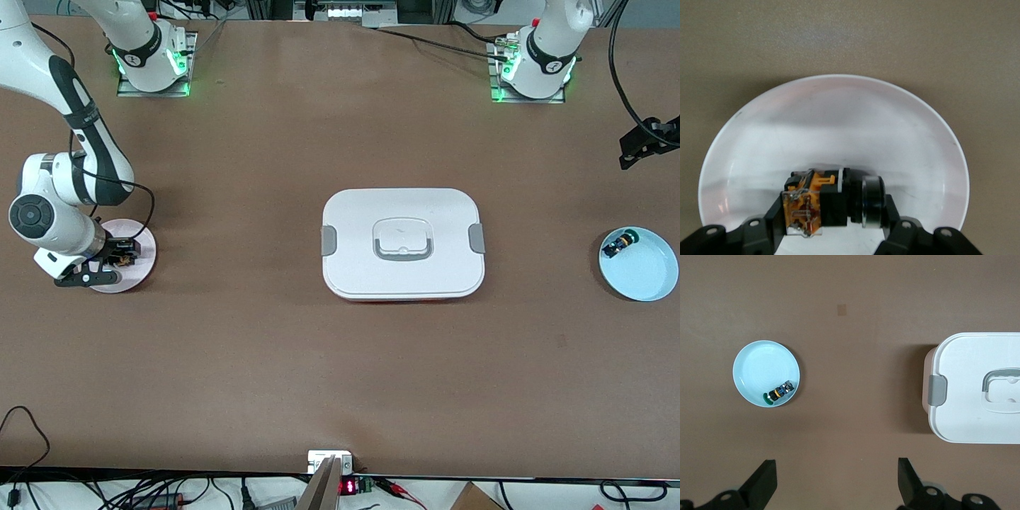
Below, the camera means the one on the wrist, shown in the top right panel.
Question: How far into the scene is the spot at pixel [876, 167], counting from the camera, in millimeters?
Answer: 156 mm

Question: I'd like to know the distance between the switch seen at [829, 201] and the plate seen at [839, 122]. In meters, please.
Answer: 0.053 m

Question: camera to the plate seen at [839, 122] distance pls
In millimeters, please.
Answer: 144 mm

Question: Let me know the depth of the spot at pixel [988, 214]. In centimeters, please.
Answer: 17.8 cm

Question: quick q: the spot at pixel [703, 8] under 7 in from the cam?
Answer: Yes

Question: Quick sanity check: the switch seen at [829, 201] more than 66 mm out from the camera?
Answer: Yes

